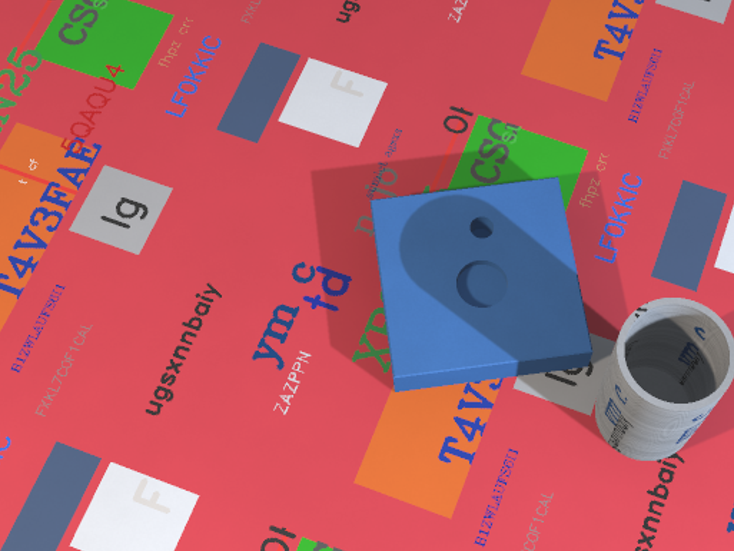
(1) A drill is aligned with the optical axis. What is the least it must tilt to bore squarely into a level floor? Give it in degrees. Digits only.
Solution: 24
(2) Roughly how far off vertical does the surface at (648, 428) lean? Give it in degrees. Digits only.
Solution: 1
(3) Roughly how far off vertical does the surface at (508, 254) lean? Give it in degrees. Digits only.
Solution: 90
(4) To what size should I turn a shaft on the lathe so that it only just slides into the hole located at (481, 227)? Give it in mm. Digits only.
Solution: 9
